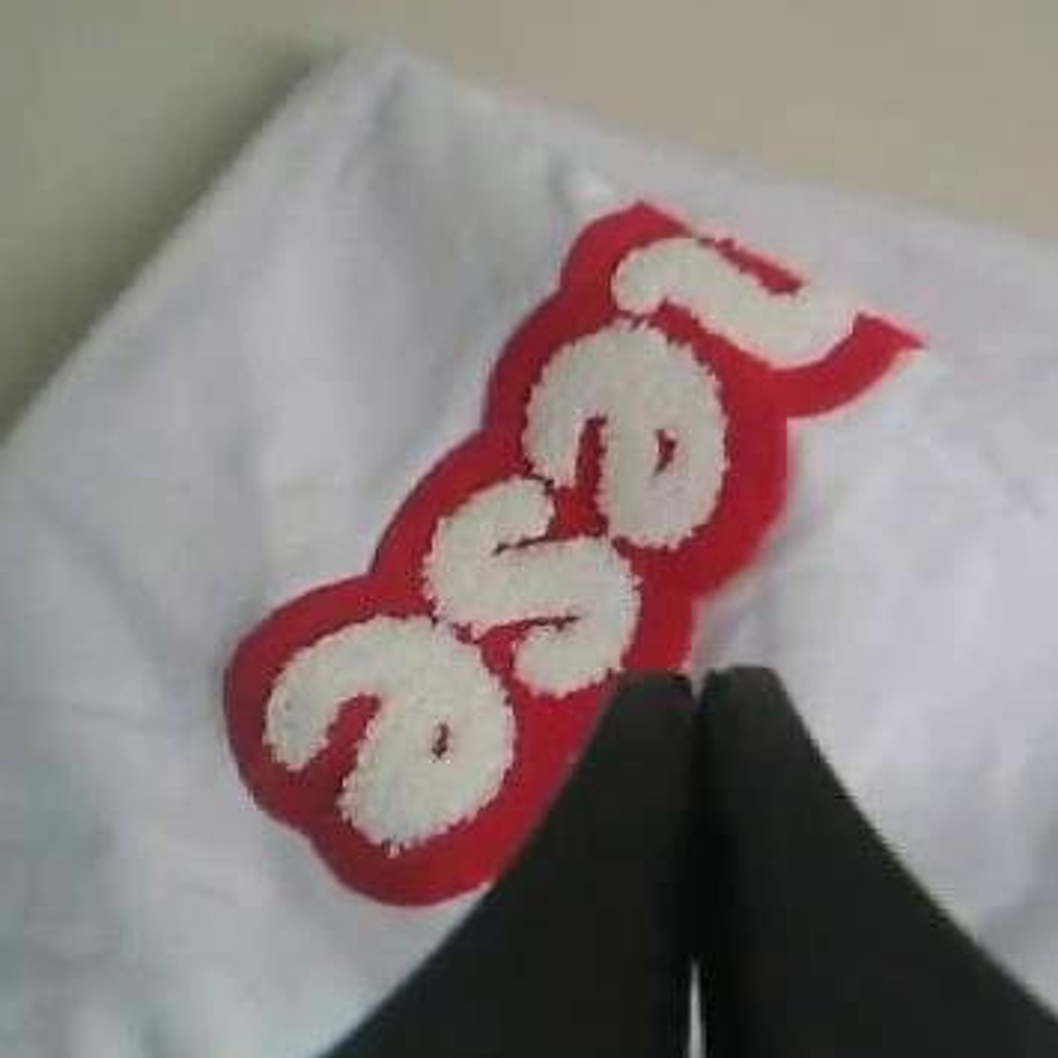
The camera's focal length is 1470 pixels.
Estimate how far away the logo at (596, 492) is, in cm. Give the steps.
Actual size ≈ 15.0 cm
Edges: (310, 838), (782, 269)
Size in pixels = √((782 − 310)² + (838 − 269)²) = 739 px
Distance from the camera = focal length × actual size ÷ size in pixels = 1470 × 15.0 ÷ 739 = 29.8 cm
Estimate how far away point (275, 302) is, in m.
0.34
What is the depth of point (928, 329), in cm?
33.6
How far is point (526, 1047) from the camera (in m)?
0.07
